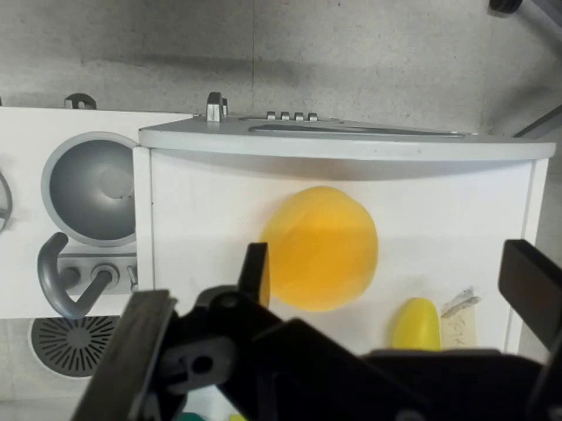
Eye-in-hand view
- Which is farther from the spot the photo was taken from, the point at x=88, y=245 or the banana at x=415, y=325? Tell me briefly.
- The point at x=88, y=245, by depth.
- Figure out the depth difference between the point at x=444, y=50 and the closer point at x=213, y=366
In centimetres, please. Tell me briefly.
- Roughly 93.8cm farther from the camera.
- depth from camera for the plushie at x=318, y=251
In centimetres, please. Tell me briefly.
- Estimated at 21.7cm.
